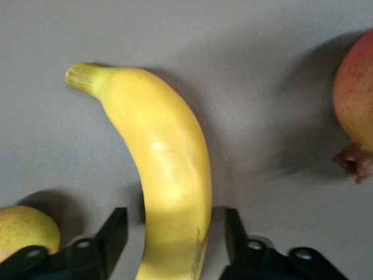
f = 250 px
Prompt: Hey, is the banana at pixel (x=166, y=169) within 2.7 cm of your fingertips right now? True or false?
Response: False

